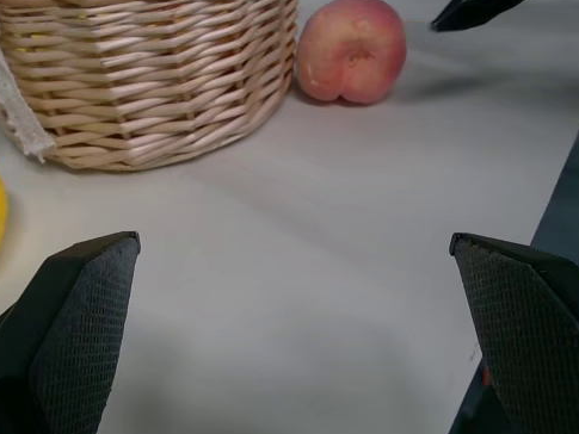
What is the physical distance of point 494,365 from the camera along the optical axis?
3.55 inches

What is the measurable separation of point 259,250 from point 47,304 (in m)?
0.142

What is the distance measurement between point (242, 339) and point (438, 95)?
216 millimetres

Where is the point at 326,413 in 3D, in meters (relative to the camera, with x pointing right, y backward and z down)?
(0.012, -0.153, 0.064)

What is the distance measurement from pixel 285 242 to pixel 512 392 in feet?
0.438

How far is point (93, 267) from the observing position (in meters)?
0.076

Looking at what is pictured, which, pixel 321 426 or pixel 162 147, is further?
pixel 162 147

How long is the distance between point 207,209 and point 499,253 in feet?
0.516

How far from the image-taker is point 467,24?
9.75 inches

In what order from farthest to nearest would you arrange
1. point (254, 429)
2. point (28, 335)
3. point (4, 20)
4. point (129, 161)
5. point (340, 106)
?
point (340, 106), point (129, 161), point (4, 20), point (254, 429), point (28, 335)

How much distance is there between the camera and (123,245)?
0.091 metres

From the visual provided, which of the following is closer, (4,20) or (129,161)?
(4,20)

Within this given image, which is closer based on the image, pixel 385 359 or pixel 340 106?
pixel 385 359

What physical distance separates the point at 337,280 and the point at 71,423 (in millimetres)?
137

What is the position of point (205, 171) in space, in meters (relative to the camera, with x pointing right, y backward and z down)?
(-0.044, -0.248, -0.024)

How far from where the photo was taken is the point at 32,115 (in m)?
0.210

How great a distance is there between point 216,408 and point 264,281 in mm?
56

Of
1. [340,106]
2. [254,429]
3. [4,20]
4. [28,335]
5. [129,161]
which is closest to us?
[28,335]

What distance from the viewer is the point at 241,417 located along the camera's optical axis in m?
0.150

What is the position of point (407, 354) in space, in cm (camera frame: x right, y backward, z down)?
(4.1, -17.0, 4.9)

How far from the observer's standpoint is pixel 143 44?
0.204 metres

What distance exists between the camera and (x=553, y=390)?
7.2 centimetres

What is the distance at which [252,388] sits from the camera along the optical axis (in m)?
0.158
